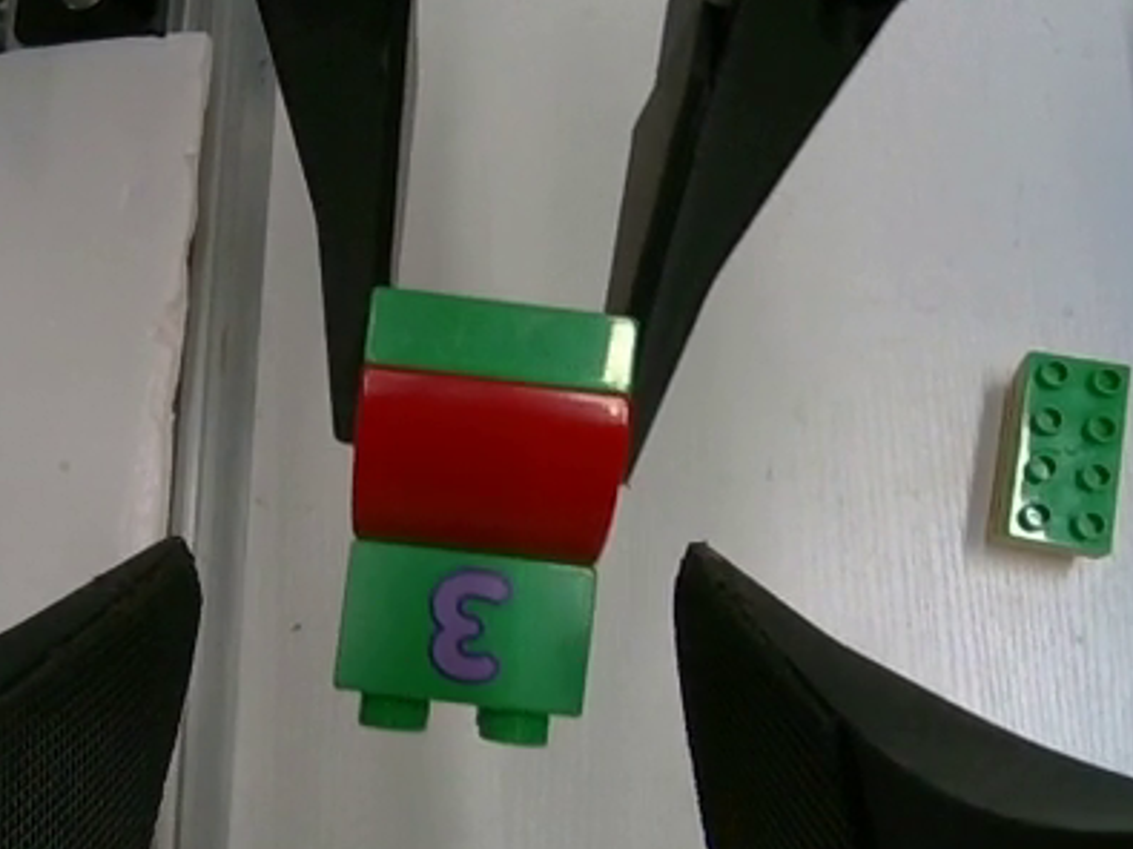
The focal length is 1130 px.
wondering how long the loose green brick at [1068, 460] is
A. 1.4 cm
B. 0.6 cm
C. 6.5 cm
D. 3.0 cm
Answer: C
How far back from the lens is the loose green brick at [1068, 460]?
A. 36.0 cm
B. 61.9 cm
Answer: A
